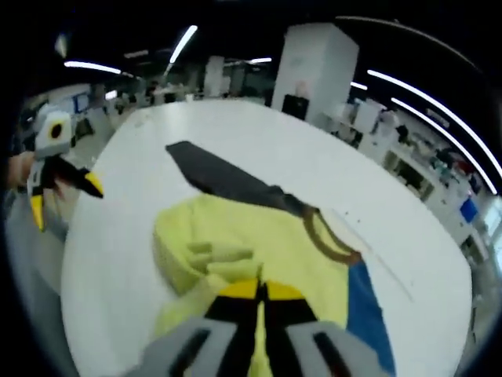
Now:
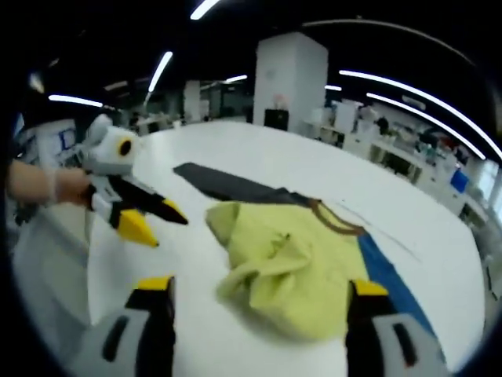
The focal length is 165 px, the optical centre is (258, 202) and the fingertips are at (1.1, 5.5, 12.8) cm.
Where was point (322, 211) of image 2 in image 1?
[316, 224]
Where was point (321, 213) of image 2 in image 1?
[315, 226]
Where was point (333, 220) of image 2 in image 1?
[326, 238]
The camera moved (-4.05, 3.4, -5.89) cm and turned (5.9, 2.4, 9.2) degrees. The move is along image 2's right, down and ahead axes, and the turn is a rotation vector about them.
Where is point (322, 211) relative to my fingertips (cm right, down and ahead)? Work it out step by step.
Match in image 1: (316, 224)
Lens distortion: small
Without the rotation = (316, 224) rotated by (-5.9, -2.4, -9.2) degrees = (313, 232)
Shift in y = 232 - 211 = 21 px
Pixels from centre = 232 - 202 = 30 px
Depth = (focal length × move down - pixels from centre × move ahead) / shift = (165 × 3.4 - 30 × (-5.89)) / 21 = (561 - (-176.7)) / 21 = 737.7 / 21 = 35.1 cm
Right of the camera ≈ 14.5 cm
Down from the camera ≈ 2.1 cm
Offset = (right, down, depth) - fingertips = (14.5, 2.1, 35.1) - (1.1, 5.5, 12.8) = (13.4, -3.4, 22.3) cm
Would the fingertips close on that exact spot? no
